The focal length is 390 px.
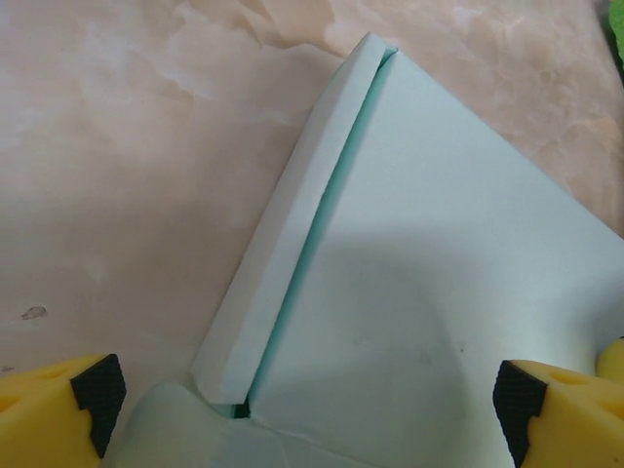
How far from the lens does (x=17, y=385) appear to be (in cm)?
7.3

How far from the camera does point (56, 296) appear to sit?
99 millimetres

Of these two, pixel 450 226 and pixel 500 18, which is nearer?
pixel 450 226

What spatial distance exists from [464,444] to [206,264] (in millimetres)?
89

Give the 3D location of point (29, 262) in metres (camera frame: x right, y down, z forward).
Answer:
(-0.071, 0.007, 0.097)

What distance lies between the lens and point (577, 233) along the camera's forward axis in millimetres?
134

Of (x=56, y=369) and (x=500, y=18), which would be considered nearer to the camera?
(x=56, y=369)

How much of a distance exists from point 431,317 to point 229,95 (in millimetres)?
94

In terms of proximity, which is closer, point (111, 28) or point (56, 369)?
point (56, 369)

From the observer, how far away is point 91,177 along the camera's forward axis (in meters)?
0.106

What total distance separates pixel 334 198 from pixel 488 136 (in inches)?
2.38

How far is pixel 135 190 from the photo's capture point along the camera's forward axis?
0.363ft

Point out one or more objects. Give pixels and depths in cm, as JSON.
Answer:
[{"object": "box", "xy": [429, 263], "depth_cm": 10.3}]

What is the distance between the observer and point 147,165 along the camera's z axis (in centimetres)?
11.3

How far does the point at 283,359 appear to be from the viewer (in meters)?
0.086

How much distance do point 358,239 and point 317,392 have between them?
0.038 meters

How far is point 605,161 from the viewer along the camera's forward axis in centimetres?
22.4

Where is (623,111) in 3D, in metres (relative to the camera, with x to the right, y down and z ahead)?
(0.202, -0.080, 0.241)
